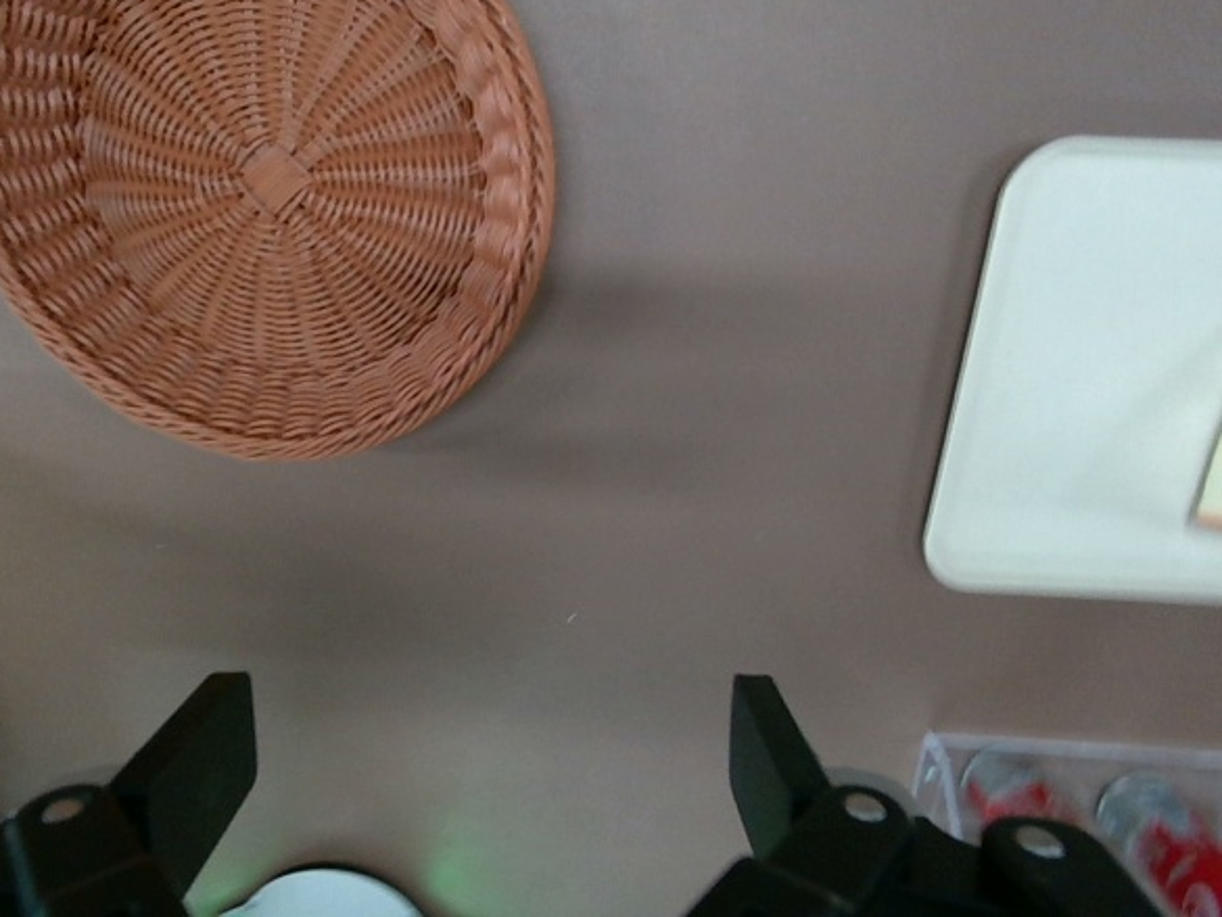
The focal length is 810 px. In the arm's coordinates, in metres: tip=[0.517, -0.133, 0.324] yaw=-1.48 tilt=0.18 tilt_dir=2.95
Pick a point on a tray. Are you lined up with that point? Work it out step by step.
Tray: pixel (1076, 372)
Where the gripper would land: (561, 332)
Offset right in the image ≈ 0.296 m
Offset up in the image ≈ -0.023 m
Image right, in the arm's axes = (cos(yaw), sin(yaw)) = (cos(-1.48), sin(-1.48)) = (0.091, -0.996)
Image up, in the arm's axes = (-sin(yaw), cos(yaw)) = (0.996, 0.091)
Move = offset right × image right + offset up × image up = 0.296 × (0.091, -0.996) + (-0.023) × (0.996, 0.091) = (0.004, -0.297) m
Target = tip + move = (0.517, -0.133) + (0.004, -0.297) = (0.521, -0.430) m
Distance to move = √(0.004² + (-0.297)²) = 0.297 m
Lined up (within 0.02 m)? 0.297 ≥ 0.02, so no
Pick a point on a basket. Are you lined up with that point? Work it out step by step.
Basket: pixel (251, 176)
Where the gripper would land: (561, 332)
Offset right in the image ≈ -0.164 m
Offset up in the image ≈ 0.089 m
Image right, in the arm's axes = (cos(yaw), sin(yaw)) = (cos(-1.48), sin(-1.48)) = (0.091, -0.996)
Image up, in the arm's axes = (-sin(yaw), cos(yaw)) = (0.996, 0.091)
Move = offset right × image right + offset up × image up = -0.164 × (0.091, -0.996) + 0.089 × (0.996, 0.091) = (0.074, 0.171) m
Target = tip + move = (0.517, -0.133) + (0.074, 0.171) = (0.591, 0.038) m
Distance to move = √(0.074² + 0.171²) = 0.186 m
Lined up (within 0.02 m)? 0.186 ≥ 0.02, so no
